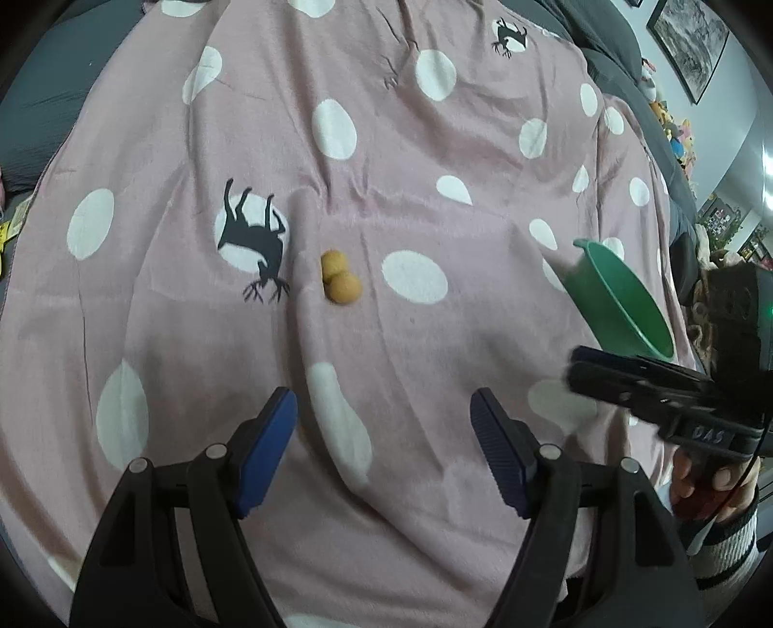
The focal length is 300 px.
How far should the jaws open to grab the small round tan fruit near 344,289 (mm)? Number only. 25
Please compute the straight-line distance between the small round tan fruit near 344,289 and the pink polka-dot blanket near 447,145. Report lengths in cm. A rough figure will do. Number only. 27
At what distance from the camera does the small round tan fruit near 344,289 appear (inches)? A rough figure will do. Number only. 9
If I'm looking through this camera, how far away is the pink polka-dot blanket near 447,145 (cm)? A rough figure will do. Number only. 35
